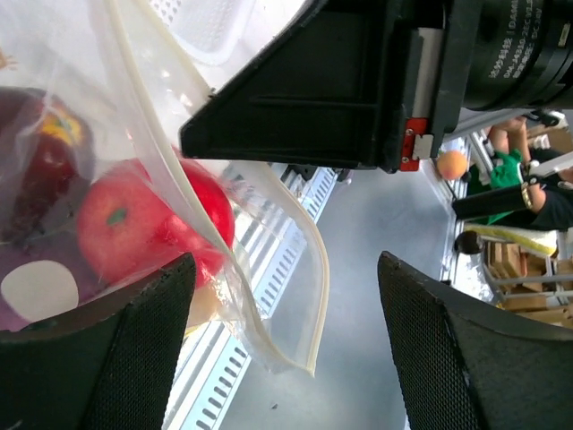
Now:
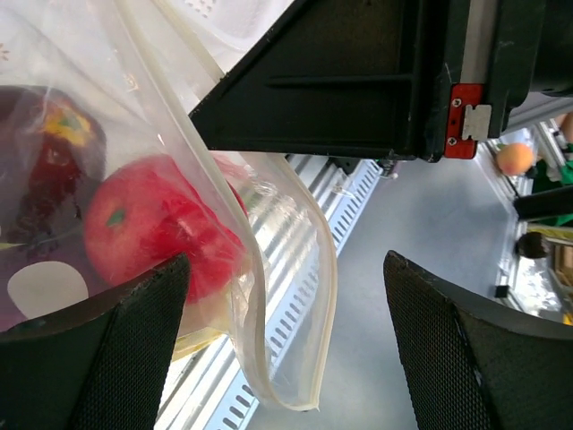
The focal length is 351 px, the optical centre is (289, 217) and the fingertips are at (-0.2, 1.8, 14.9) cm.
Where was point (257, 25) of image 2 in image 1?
[223, 40]
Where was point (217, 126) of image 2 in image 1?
[208, 139]
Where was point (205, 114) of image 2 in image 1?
[198, 128]
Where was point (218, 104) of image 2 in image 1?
[210, 119]
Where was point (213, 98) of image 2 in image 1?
[205, 115]
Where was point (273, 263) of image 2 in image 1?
[249, 251]
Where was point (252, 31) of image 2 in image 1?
[218, 46]
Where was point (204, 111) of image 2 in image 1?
[197, 126]
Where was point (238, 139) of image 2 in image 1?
[227, 149]
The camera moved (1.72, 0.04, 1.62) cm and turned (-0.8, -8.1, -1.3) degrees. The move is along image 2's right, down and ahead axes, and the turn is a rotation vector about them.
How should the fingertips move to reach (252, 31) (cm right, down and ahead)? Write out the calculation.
Match in image 1: (218, 46)
Lens distortion: small
With the camera's turn undone = (218, 46) rotated by (0.8, 8.1, 1.3) degrees = (272, 42)
Disparity in x = 272 - 252 = 20 px
Pixels from centre = 272 - 289 = -17 px
Depth = (focal length * move right - pixels from centre * move ahead) / disparity = (351 * 1.72 - (-17) * 1.62) / 20 = (603.72 - (-27.54)) / 20 = 631.26 / 20 = 31.6 cm
Right of the camera: about -3.4 cm
Down from the camera: about -16.9 cm
Offset = (right, down, depth) - fingertips = (-3.4, -16.9, 31.6) - (-0.2, 1.8, 14.9) = (-3.2, -18.7, 16.7) cm
Would closing now pinch that exact spot? no
